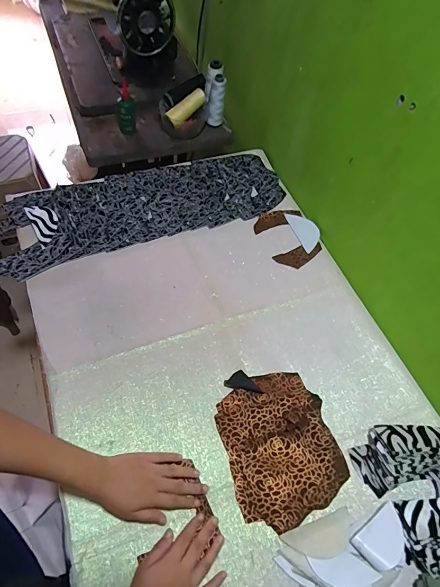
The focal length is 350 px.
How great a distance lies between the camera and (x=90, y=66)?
1.051 m

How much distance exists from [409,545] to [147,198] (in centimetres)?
75.8

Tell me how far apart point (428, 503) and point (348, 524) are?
112 mm

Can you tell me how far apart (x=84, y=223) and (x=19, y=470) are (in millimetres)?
508

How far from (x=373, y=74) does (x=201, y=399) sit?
0.582 meters

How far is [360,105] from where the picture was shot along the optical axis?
0.641 m

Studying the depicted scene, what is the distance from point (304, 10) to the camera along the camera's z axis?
28.11 inches

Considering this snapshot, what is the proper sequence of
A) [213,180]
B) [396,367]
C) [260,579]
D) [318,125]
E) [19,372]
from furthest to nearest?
[19,372], [213,180], [318,125], [396,367], [260,579]

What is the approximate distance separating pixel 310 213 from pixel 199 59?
27.56 inches

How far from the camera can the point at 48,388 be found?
0.537 m

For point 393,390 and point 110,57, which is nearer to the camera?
point 393,390

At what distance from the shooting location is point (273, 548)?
0.466 m

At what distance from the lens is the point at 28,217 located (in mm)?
709

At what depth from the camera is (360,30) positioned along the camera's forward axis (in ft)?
2.012

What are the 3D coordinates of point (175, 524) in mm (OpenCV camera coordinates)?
(-63, 327, 467)

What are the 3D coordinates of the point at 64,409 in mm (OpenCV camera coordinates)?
(-248, 186, 523)

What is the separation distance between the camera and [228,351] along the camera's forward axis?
625 millimetres

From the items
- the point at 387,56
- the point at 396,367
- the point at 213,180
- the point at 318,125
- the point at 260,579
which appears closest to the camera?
the point at 260,579

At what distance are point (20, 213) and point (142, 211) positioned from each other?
25.4 cm

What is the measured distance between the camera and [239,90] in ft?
3.380

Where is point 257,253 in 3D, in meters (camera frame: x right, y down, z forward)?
(0.075, -0.080, 0.757)

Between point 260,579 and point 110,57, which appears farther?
point 110,57

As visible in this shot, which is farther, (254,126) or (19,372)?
(19,372)
